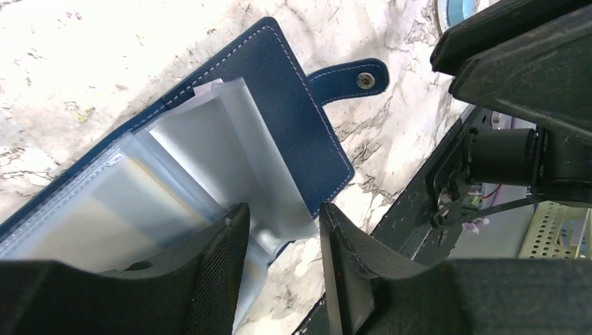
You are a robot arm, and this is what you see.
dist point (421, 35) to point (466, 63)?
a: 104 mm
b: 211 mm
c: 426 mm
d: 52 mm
b: 211 mm
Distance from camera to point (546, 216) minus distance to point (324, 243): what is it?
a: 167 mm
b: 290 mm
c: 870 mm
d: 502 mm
d: 502 mm
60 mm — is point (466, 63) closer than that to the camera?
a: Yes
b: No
b: No
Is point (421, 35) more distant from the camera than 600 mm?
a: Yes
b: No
b: No
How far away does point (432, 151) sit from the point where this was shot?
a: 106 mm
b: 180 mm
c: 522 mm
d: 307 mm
d: 307 mm
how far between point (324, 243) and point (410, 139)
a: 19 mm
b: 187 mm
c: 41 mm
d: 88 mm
b: 187 mm
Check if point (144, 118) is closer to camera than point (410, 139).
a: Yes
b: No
a: Yes
